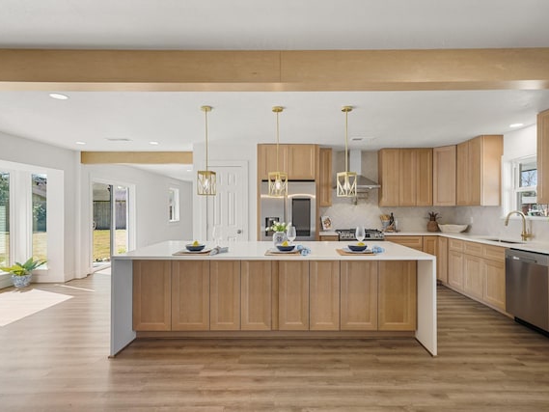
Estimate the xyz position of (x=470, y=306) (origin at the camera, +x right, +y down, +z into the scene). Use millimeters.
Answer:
(2467, 1264, 4228)

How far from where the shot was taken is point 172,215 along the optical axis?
34.0 feet

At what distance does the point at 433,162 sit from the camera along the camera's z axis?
5728 millimetres

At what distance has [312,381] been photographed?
244cm

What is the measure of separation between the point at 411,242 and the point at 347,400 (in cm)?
374

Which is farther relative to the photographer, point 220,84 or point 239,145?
point 239,145

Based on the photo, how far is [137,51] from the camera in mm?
2358

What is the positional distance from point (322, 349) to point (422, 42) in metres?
2.50

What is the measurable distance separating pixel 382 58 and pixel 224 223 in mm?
3866

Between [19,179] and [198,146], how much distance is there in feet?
10.0

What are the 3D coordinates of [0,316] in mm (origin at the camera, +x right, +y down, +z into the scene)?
(-3105, 1260, 4017)

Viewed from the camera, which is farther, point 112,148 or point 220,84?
point 112,148

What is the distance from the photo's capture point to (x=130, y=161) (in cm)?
630

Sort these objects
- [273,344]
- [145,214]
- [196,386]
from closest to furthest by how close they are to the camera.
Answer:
[196,386] → [273,344] → [145,214]

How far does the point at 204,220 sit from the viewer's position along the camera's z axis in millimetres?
5603

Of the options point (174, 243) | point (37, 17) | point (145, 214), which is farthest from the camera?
point (145, 214)

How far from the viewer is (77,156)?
6.21m

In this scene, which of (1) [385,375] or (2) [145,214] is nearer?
(1) [385,375]

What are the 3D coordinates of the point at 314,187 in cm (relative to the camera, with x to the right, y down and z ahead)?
(63, -29, 545)

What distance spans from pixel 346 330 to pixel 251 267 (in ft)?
3.52

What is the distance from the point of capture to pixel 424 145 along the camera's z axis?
5481 mm

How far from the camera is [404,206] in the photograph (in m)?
5.86

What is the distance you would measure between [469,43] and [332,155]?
3697mm
